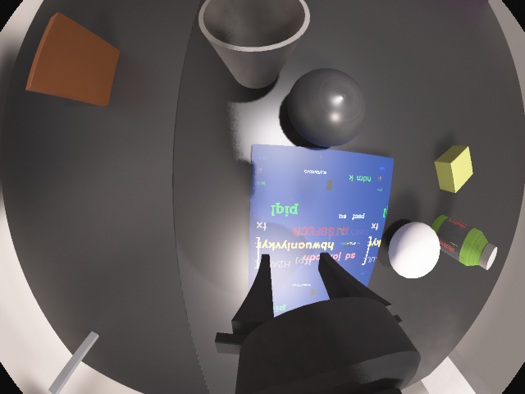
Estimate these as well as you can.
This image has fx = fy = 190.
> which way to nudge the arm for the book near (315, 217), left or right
right
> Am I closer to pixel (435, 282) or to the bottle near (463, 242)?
bottle near (463, 242)
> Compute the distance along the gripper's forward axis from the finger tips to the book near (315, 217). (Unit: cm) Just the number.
5.3
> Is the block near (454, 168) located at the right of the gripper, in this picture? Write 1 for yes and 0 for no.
1
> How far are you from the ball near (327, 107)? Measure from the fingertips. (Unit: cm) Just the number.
11.2
